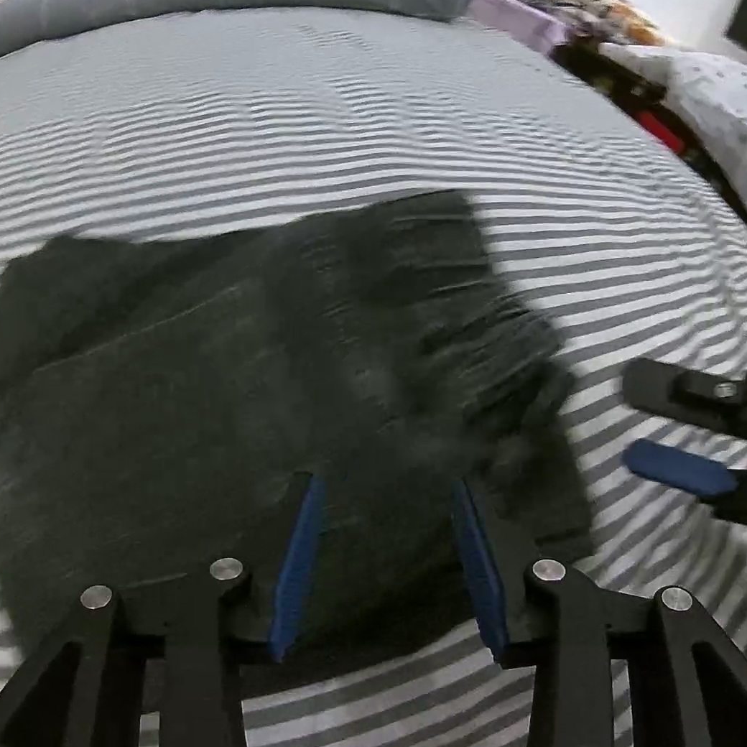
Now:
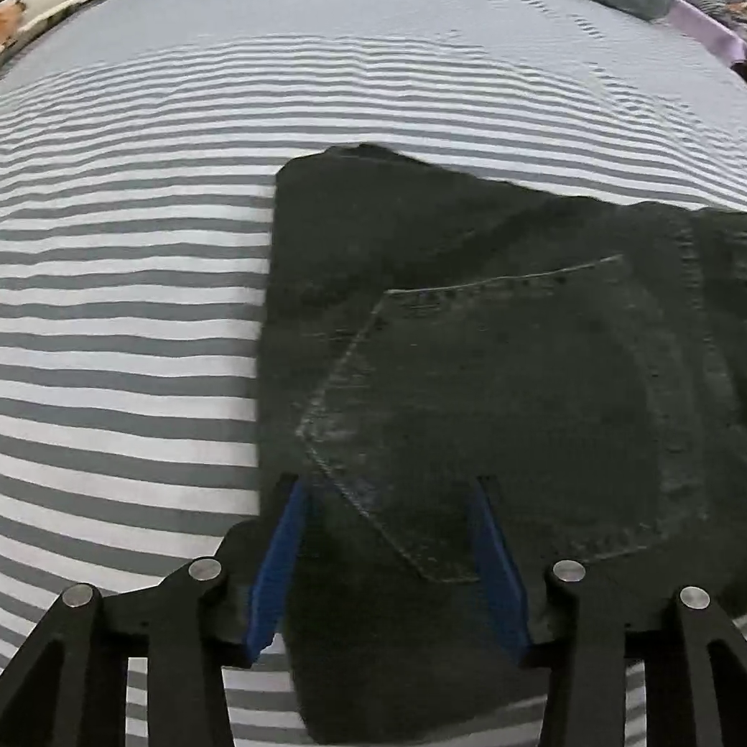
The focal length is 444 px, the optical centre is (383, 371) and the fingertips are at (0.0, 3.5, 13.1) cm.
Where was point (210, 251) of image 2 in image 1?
out of view
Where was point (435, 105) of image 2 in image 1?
[153, 170]
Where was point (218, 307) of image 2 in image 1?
out of view
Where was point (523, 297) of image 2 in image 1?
[141, 345]
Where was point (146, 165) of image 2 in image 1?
out of view
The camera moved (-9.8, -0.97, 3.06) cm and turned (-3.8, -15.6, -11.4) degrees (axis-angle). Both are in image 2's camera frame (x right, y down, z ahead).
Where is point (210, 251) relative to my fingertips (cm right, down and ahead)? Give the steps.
Same point in image 1: out of view, so can't triangulate
Depth ≈ 18.4 cm
Right of the camera ≈ -7.8 cm
Down from the camera ≈ -5.4 cm
Offset = (right, down, depth) − fingertips = (-7.8, -5.4, 18.4) − (0.0, 3.5, 13.1) = (-7.8, -8.9, 5.3) cm
Between the fingers? no
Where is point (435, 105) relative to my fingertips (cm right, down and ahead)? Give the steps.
Same point in image 1: (153, 170)
Lens distortion: too large to triangulate
Depth ≈ 26.6 cm
Right of the camera ≈ 3.6 cm
Down from the camera ≈ -18.4 cm
Offset = (right, down, depth) − fingertips = (3.6, -18.4, 26.6) − (0.0, 3.5, 13.1) = (3.6, -21.9, 13.5) cm
Between the fingers? no
